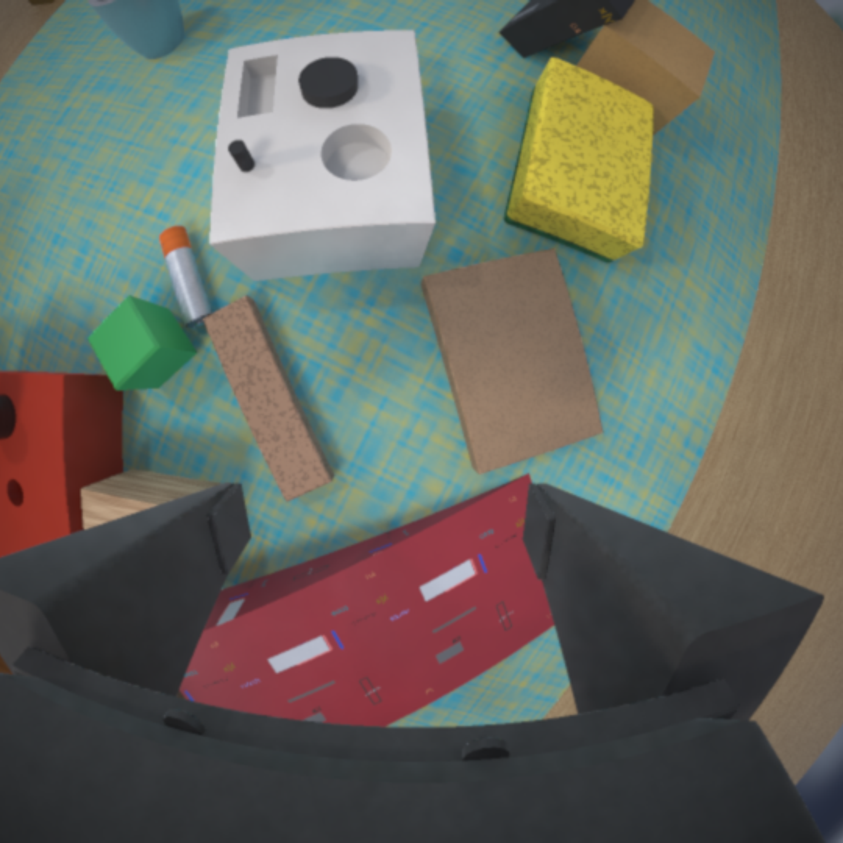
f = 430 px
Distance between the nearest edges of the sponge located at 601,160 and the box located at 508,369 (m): 0.010 m
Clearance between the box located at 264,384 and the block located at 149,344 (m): 0.013 m
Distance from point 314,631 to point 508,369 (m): 0.143 m
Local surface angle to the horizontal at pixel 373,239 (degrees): 90°
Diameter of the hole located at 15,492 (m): 0.013 m
